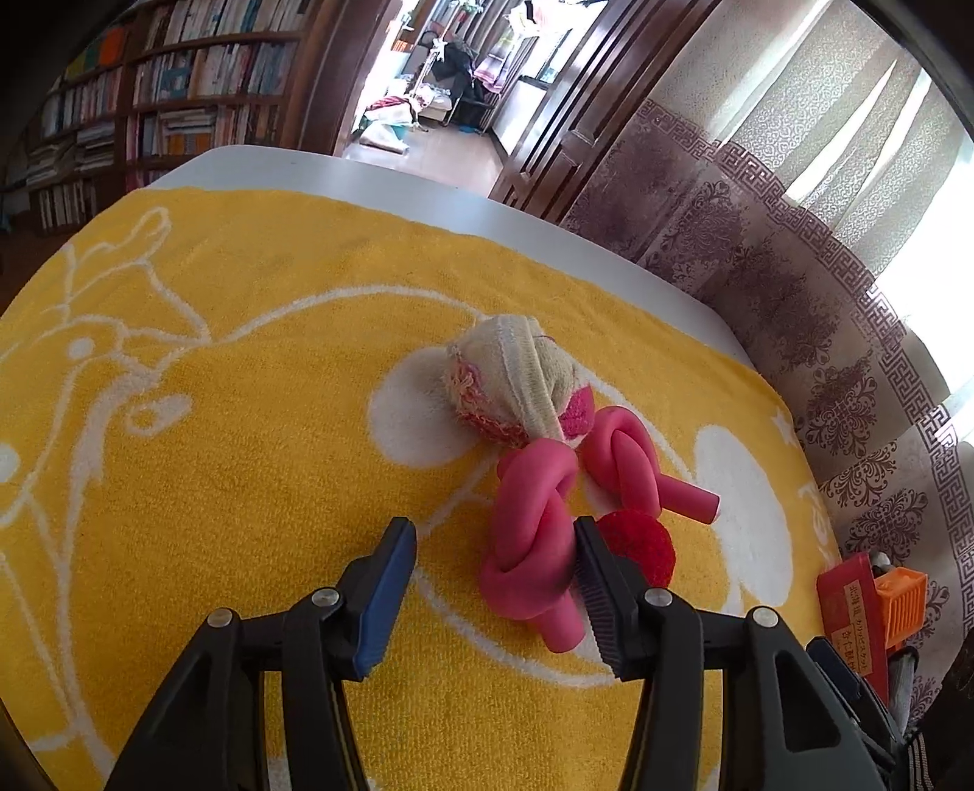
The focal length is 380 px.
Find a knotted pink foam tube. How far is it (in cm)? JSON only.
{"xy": [533, 536], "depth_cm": 10.8}
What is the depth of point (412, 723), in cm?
8.9
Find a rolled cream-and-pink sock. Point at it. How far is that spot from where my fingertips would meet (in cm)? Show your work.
Where the fingertips would meet: at (492, 525), depth ≈ 13.1 cm
Rolled cream-and-pink sock: at (512, 384), depth ≈ 13.5 cm
Forward = object depth − fingertip depth = 13.5 − 13.1 = 0.4 cm
Right of the fingertips ≈ 0.7 cm
Down from the fingertips ≈ -5.1 cm
Straight-line distance = √(forward² + right² + down²) = √(0.4² + 0.7² + (-5.1)²) = 5.2 cm
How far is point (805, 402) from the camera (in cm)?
40.9
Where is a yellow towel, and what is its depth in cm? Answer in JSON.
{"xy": [244, 426], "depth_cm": 12.1}
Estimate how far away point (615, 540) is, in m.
0.13
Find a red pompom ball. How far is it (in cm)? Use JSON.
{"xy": [640, 542], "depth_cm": 12.8}
